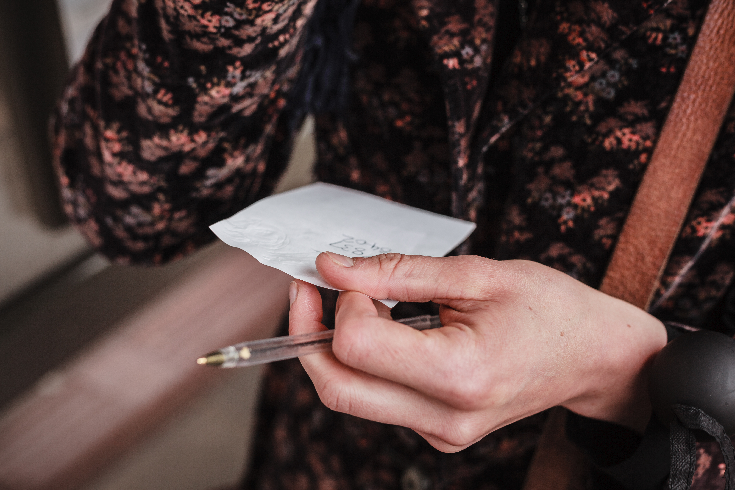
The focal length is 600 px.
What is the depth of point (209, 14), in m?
0.265
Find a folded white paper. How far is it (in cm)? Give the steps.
Location: (335, 228)
Edges: (212, 228), (474, 228)
Size in pixels = 474 - 212 = 262 px
True size ≈ 13.1 cm
Depth = focal length · true size / size in pixels = 600 · 13.1 / 262 = 30.0 cm
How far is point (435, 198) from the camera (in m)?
0.358
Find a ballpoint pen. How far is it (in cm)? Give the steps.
Location: (291, 345)
Edges: (196, 363), (439, 321)
Size in pixels = √((439 - 196)² + (363 - 321)²) = 247 px
True size ≈ 9.4 cm
Depth = focal length · true size / size in pixels = 600 · 9.4 / 247 = 22.8 cm
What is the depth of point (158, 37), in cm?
28.6
